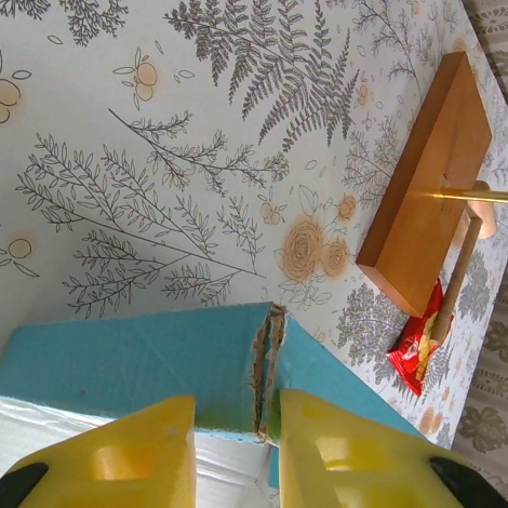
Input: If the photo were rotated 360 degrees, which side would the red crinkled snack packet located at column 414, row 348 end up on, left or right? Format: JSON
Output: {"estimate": "right"}
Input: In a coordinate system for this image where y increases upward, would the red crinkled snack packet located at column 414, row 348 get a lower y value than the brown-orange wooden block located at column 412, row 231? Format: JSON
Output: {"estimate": "yes"}
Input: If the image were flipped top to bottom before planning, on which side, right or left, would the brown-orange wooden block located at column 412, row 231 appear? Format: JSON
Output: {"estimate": "right"}
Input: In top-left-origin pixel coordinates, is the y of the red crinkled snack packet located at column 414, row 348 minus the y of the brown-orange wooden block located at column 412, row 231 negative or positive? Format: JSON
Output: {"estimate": "positive"}
